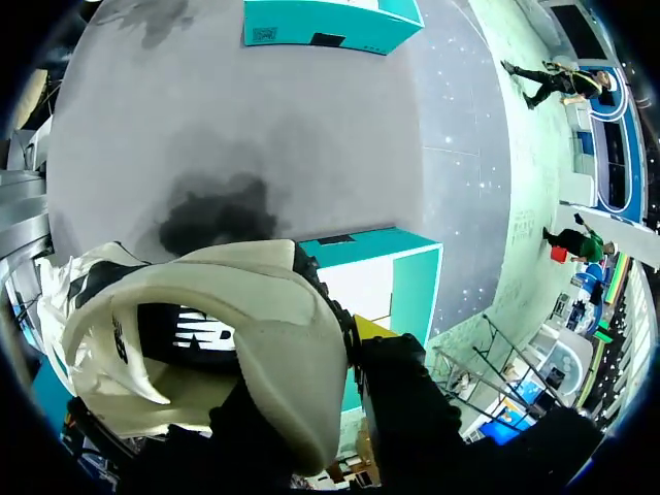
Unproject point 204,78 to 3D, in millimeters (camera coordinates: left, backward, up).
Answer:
(237, -266, 289)

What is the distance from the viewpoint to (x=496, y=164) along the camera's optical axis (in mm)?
521

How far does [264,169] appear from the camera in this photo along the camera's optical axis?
34.9 centimetres

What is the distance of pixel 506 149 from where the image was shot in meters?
0.525

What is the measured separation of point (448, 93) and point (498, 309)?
9.457 feet

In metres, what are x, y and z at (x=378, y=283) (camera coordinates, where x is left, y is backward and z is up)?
(-0.096, -0.465, -0.100)

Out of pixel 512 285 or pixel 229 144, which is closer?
pixel 229 144

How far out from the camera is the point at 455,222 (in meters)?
0.507

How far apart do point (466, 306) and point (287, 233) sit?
637 mm

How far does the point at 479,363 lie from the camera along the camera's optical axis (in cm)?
252.9

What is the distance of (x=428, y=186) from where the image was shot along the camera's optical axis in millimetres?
455

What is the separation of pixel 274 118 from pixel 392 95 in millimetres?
248

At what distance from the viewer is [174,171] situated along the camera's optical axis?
0.973 feet

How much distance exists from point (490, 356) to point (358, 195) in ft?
12.725

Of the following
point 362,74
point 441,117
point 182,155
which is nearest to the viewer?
point 182,155

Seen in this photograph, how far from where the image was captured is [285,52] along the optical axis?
0.972 feet

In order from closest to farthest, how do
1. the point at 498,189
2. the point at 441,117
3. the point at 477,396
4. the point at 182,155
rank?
1. the point at 182,155
2. the point at 441,117
3. the point at 498,189
4. the point at 477,396

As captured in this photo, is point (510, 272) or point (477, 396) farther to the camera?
point (477, 396)

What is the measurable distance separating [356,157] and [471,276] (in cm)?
52.1

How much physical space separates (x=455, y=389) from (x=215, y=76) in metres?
4.007

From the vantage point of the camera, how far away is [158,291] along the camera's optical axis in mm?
71

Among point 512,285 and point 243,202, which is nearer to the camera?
point 243,202

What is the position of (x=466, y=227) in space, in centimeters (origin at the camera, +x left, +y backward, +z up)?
(-36.4, -52.6, 2.8)
